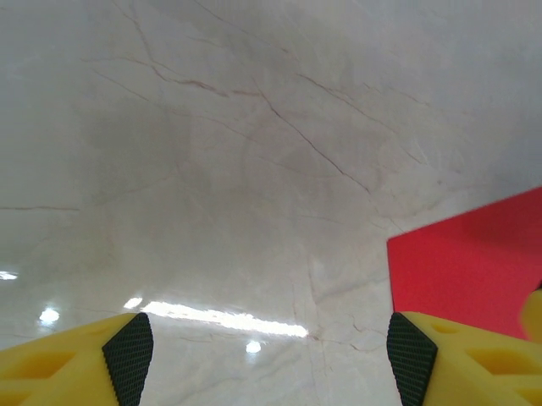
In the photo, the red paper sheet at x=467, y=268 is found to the right of the gripper.
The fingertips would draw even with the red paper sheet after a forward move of 2.7 inches.
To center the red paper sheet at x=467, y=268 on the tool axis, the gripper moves 4.0 inches to the right and 1.2 inches down.
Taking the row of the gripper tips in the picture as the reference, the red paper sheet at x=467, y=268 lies above it.
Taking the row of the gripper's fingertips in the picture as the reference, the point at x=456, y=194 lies above it.
